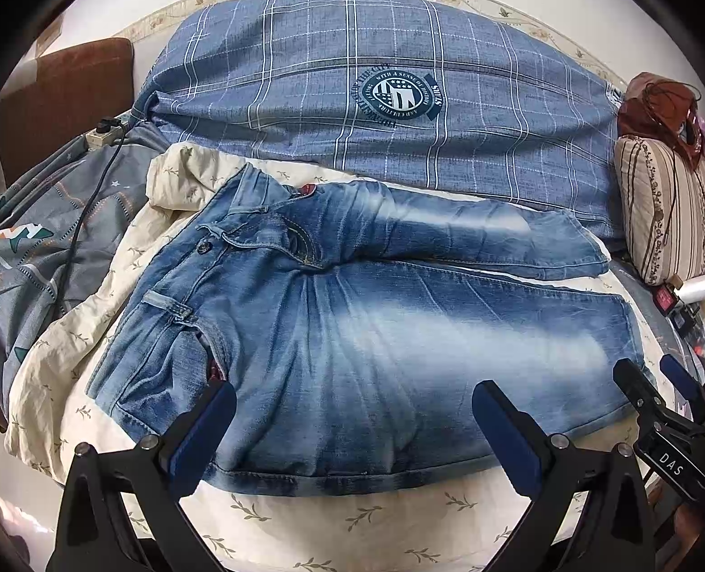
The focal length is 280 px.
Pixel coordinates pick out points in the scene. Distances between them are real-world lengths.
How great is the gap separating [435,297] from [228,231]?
21.1cm

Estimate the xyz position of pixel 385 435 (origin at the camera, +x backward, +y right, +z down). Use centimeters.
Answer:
(-15.8, 2.1, 9.5)

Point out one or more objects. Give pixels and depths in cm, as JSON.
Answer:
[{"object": "cream leaf-print sheet", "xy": [309, 525], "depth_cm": 12.0}, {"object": "blue plaid duvet", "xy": [377, 106], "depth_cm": 38.0}]

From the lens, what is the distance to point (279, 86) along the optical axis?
388 millimetres

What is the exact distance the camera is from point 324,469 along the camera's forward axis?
138mm

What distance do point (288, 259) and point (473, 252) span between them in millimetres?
189

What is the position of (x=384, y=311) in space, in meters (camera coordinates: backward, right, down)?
(-0.231, 0.027, 0.022)

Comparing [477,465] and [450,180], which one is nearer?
[477,465]

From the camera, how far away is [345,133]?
1.327 feet

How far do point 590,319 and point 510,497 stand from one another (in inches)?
8.81

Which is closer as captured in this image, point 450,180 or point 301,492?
point 301,492

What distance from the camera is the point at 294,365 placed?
0.183m

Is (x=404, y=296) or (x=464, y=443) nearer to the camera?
(x=464, y=443)

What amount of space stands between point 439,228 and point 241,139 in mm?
372

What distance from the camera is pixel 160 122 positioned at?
0.371m

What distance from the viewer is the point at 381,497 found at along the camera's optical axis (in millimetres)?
135

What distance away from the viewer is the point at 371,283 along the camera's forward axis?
10.00 inches

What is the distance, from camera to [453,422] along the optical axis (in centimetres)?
16.6
